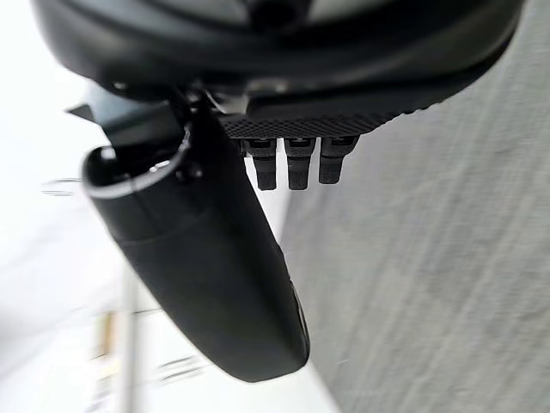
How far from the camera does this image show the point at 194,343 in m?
0.07

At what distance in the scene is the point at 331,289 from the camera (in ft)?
3.35

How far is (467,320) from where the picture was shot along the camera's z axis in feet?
1.99

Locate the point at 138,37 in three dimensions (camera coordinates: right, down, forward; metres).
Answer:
(-0.023, -0.029, 0.043)

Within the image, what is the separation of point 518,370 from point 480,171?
421 mm

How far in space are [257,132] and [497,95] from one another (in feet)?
2.33

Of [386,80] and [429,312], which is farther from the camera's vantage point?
[429,312]

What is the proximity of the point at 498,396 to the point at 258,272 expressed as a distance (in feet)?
2.54

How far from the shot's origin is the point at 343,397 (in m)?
0.95

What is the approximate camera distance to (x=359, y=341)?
890 mm

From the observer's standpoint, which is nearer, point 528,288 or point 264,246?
point 264,246

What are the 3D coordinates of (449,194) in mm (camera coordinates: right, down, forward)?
(426, -40, 646)

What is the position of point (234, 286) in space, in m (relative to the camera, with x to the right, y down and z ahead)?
(-0.011, 0.018, 0.062)

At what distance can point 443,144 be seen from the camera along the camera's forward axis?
65.8 cm

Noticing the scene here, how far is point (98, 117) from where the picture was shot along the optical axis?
0.165 feet

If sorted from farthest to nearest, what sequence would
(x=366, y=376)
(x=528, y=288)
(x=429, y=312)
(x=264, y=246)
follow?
(x=366, y=376) → (x=429, y=312) → (x=528, y=288) → (x=264, y=246)

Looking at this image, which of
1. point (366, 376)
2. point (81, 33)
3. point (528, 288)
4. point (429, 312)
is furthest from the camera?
point (366, 376)

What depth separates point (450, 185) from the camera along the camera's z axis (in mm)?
642

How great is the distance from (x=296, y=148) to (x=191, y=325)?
9.5 cm

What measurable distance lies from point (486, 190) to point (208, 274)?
70.8 centimetres

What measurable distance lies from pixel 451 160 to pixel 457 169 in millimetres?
29

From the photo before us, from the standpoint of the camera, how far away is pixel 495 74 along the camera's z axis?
0.56 meters

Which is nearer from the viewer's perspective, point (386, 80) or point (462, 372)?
point (386, 80)
